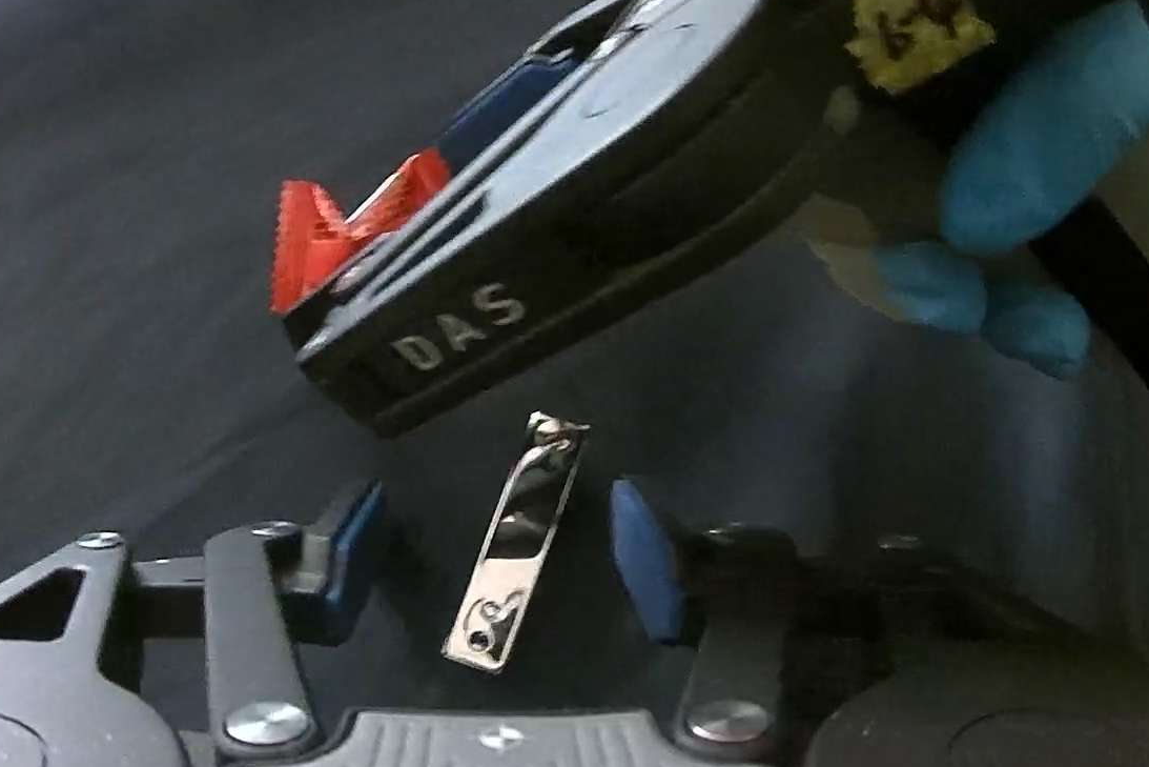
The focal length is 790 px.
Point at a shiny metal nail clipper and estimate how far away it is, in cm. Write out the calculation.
Pixel: (516, 544)
Endpoints: (488, 531), (547, 554)
Size in pixels = √((547 − 488)² + (554 − 531)²) = 63 px
Physical size ≈ 1.3 cm
Depth = focal length × physical size ÷ size in pixels = 790 × 1.3 ÷ 63 = 16.3 cm
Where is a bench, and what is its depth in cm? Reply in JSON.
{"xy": [88, 149], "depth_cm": 24.4}
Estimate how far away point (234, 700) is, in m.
0.062
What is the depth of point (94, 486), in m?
0.171
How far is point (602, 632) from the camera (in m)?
0.151
